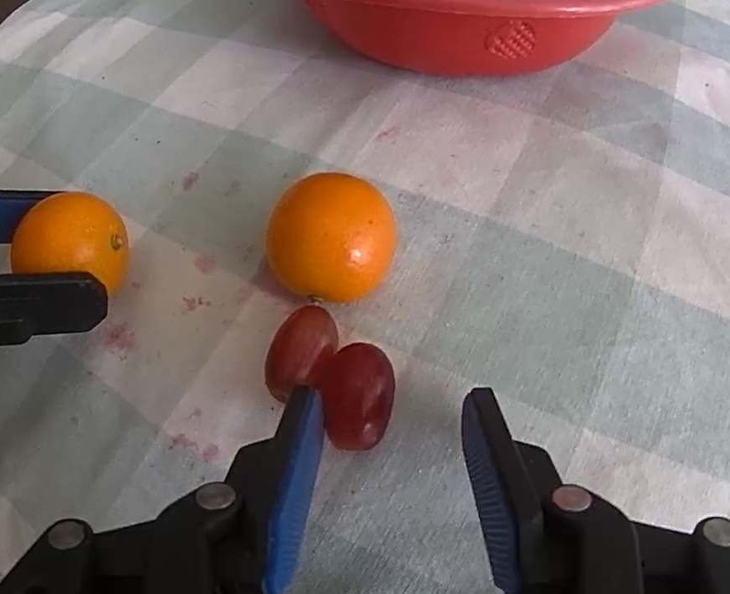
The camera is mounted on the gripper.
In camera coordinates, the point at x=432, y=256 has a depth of 15.9 cm.
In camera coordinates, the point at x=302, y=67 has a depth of 21.2 cm.
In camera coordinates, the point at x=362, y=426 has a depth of 12.4 cm.
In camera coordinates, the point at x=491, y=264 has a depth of 15.6 cm.
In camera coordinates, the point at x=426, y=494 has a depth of 12.5 cm.
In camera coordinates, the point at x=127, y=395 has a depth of 14.5 cm.
